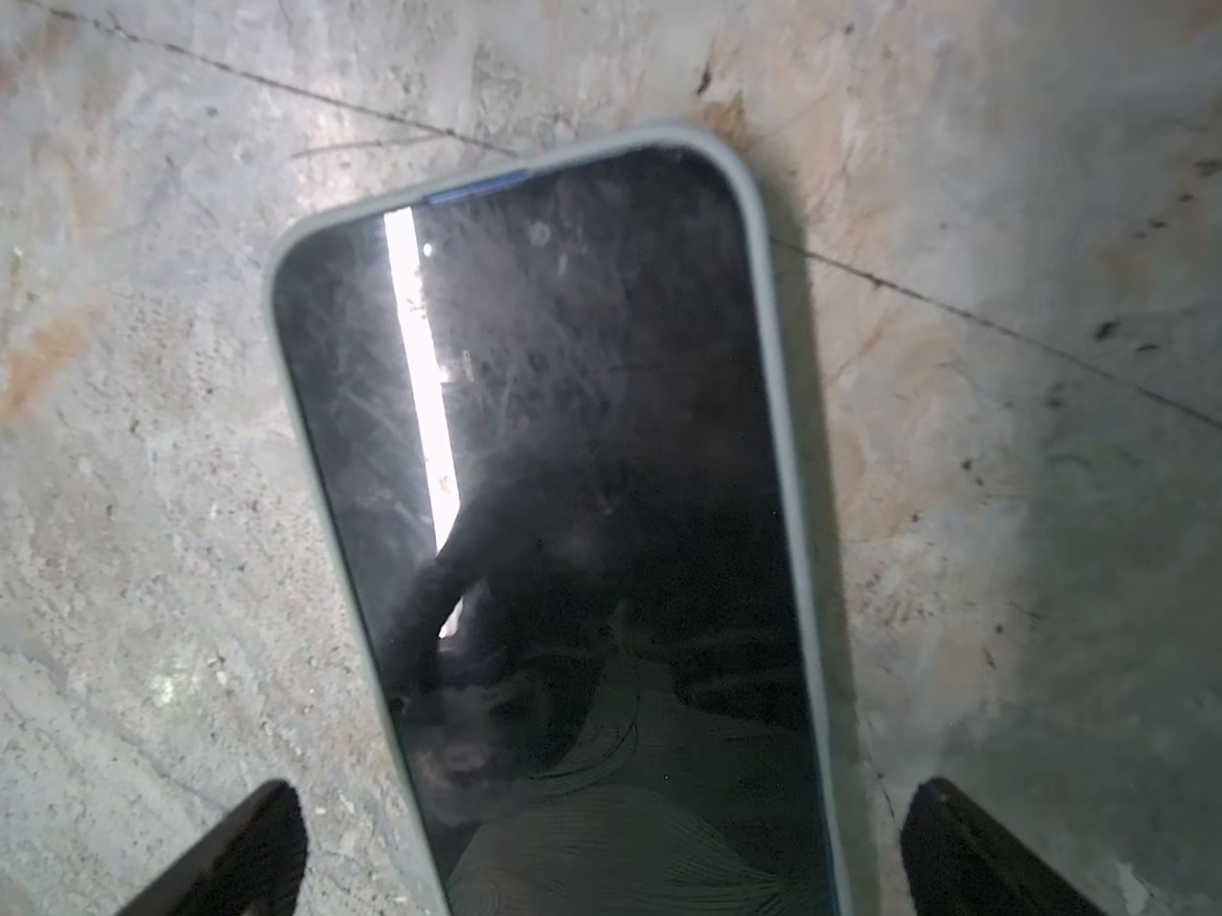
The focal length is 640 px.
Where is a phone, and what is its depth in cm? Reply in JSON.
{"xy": [525, 327], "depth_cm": 9.2}
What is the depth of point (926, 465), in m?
0.100
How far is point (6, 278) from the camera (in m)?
0.109
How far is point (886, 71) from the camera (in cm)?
8.8
